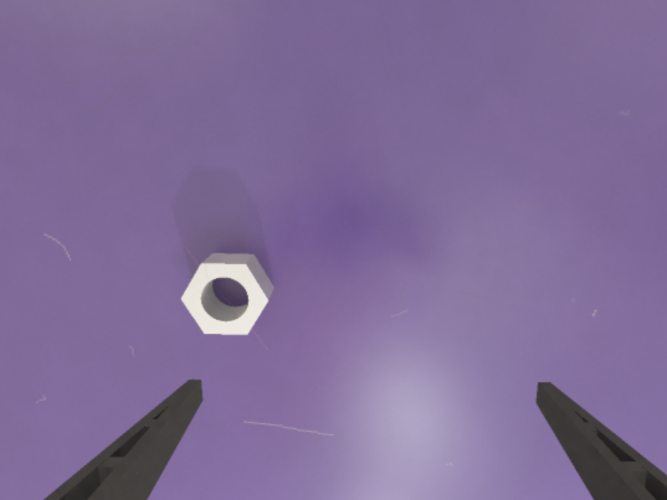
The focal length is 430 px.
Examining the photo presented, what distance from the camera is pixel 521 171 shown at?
188 mm

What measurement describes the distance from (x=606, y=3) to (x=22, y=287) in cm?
28.6

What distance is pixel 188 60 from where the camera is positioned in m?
0.180

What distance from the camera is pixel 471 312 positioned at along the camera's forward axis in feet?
0.675

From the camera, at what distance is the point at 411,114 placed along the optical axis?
0.183 metres

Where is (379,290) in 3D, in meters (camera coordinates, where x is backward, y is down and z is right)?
(-0.204, 0.020, 0.022)

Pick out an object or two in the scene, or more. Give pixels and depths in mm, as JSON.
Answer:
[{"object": "nut", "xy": [217, 310], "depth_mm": 198}]

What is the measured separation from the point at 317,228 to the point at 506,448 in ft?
0.506

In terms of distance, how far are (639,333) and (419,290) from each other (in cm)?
11.5

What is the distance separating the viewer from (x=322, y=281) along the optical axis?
0.667 ft

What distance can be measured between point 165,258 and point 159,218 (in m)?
0.019

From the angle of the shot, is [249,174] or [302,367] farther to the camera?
[302,367]

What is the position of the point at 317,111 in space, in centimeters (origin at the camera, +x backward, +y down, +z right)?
(-18.4, -6.0, -0.7)

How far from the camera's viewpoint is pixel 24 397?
22.1 cm

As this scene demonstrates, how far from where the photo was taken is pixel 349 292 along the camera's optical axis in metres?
0.204

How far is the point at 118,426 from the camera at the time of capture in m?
0.224
